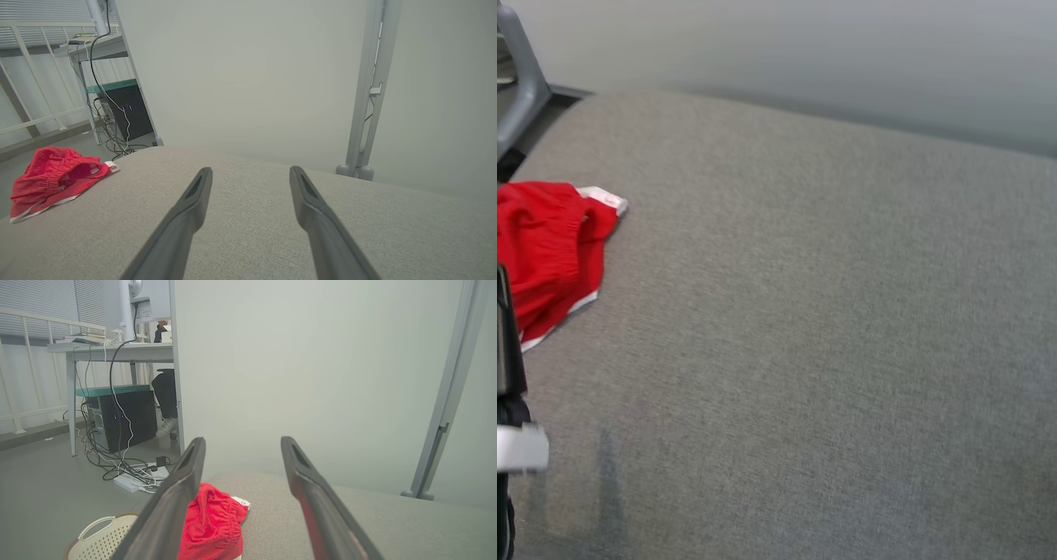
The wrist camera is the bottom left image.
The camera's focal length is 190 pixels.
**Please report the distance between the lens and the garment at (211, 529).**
24.9 centimetres

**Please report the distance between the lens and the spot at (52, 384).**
202.0 centimetres

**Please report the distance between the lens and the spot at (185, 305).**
76.4 centimetres

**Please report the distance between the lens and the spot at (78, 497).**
102.6 centimetres

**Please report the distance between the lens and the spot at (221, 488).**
48.8 centimetres

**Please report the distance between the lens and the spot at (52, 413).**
206.2 centimetres

